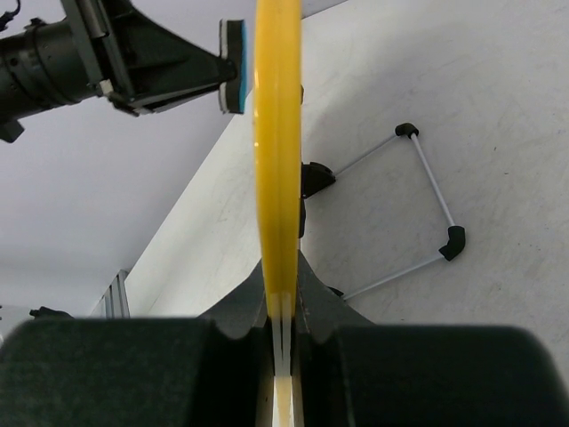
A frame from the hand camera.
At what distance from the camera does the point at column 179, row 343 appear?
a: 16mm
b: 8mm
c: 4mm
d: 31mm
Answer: d
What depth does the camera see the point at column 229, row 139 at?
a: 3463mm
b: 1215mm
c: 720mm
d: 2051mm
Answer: c
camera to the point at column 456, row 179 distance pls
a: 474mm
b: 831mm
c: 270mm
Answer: c
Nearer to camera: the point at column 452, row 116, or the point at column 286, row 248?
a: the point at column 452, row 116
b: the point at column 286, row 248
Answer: b
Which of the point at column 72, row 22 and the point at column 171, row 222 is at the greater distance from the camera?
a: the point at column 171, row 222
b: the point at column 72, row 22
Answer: a
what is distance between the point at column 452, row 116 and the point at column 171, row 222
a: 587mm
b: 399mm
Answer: a
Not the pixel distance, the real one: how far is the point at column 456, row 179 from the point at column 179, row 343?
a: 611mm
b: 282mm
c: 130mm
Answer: b
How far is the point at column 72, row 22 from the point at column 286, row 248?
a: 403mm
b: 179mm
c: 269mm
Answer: c
